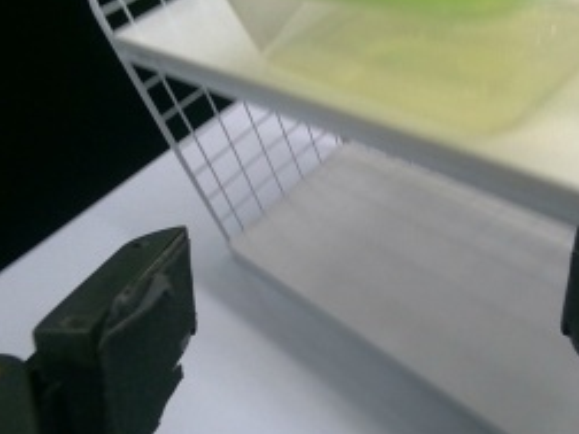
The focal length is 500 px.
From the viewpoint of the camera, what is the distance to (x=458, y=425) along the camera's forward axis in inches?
11.06

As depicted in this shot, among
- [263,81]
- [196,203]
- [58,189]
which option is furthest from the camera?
[58,189]

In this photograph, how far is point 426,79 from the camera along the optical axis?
157 millimetres

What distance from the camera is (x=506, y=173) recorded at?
13.7cm

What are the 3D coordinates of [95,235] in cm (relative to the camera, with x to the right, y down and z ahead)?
(-19.6, 1.9, 52.8)

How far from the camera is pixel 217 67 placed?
237mm

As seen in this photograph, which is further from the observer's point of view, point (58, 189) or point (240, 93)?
point (58, 189)

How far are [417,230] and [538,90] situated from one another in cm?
23.7

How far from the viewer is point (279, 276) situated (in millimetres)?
388

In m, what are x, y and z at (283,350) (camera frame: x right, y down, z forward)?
(-0.003, 0.095, 0.357)

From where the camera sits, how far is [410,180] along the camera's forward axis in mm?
416

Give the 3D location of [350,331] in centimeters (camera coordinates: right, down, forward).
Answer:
(4.2, 7.9, 33.8)

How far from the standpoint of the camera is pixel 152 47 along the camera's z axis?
280 millimetres

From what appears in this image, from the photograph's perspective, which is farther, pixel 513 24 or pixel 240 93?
pixel 240 93

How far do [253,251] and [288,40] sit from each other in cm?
24.1

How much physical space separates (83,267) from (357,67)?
401mm

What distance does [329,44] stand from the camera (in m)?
0.179

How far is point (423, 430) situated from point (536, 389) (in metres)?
0.069

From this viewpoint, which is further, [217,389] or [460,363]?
[217,389]

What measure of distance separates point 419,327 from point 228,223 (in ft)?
0.717

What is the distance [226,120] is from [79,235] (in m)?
0.203

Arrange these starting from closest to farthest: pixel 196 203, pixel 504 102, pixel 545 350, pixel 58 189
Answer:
1. pixel 504 102
2. pixel 545 350
3. pixel 196 203
4. pixel 58 189

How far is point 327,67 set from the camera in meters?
0.188
